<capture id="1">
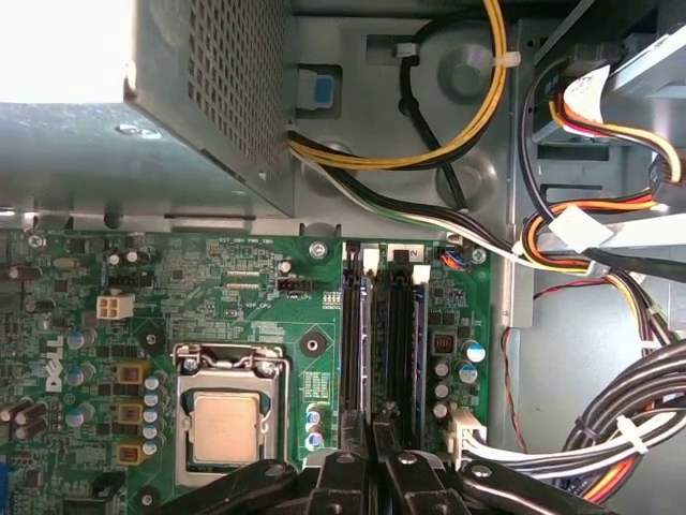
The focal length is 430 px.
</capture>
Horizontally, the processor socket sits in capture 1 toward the left.
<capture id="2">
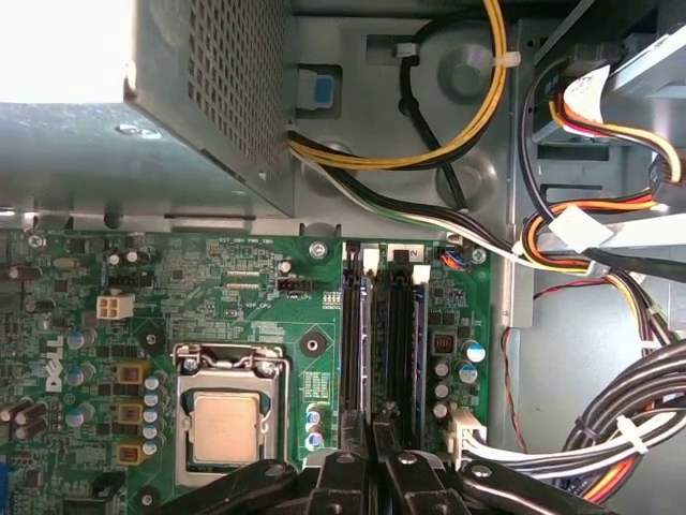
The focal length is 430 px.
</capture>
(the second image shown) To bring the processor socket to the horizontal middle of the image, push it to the right.
